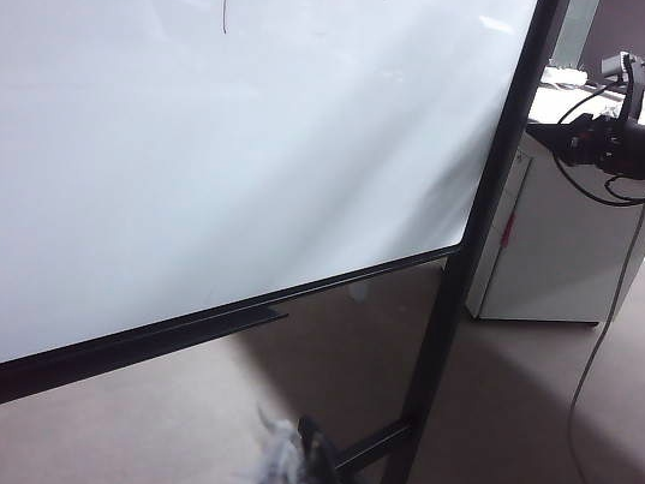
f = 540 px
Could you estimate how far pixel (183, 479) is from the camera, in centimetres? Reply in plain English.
Roughly 114.1 centimetres.
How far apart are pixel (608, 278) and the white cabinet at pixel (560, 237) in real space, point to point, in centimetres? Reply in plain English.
~27.9 centimetres
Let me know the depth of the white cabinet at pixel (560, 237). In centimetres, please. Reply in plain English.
Roughly 166.5 centimetres from the viewpoint.
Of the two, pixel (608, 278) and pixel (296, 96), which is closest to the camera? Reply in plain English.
The closer one is pixel (296, 96).
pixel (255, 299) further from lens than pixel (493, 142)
No
